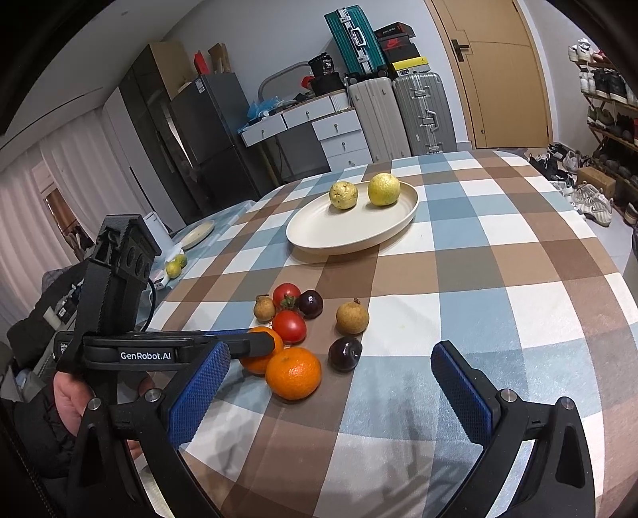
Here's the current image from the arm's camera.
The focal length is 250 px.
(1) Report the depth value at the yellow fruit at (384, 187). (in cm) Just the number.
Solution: 33.1
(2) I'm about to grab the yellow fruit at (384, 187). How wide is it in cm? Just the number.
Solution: 4.8
